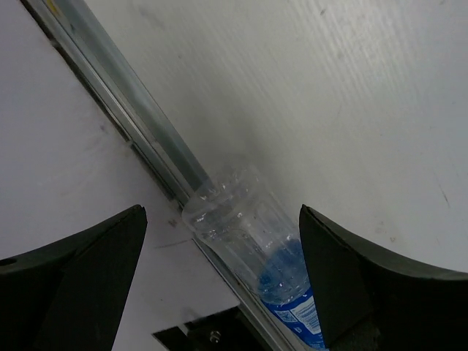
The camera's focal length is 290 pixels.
Operator check: the blue label at [297, 314] left or right of TCP?
=> right
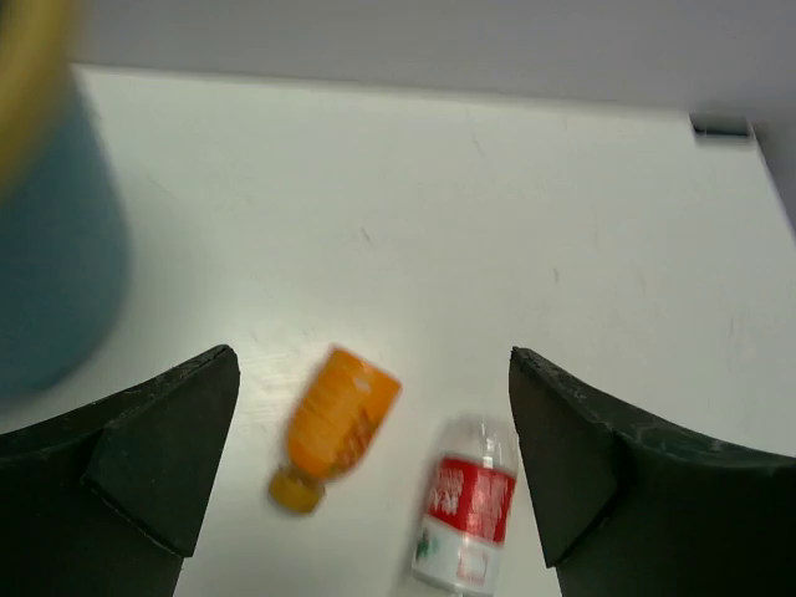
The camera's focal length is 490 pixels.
Operator check: the red label at [470, 494] left or right of TCP?
=> right
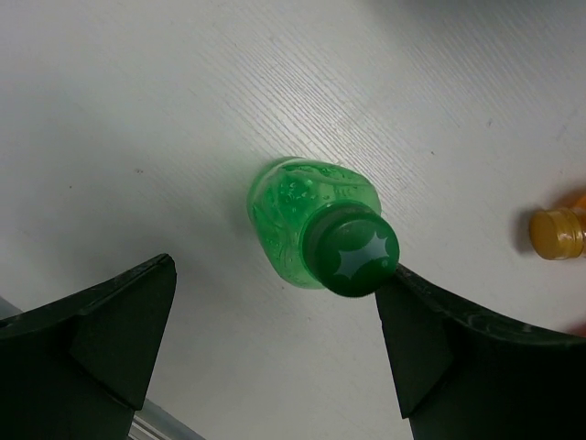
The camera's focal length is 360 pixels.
Operator check: the green bottle at [336, 224] left or right of TCP?
=> right
